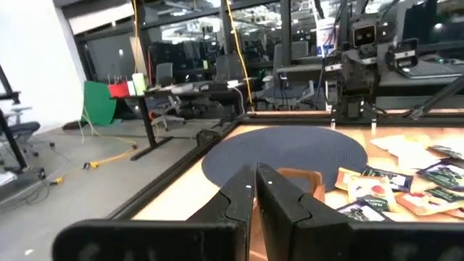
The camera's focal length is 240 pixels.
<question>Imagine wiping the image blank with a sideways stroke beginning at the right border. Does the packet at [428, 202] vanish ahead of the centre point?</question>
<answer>Yes.</answer>
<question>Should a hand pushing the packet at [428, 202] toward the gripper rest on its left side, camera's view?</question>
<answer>No.</answer>
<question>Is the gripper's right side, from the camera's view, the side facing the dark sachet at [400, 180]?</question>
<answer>Yes.</answer>
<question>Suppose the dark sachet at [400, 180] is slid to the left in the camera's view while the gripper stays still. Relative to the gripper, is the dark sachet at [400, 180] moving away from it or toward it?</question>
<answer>Toward it.</answer>
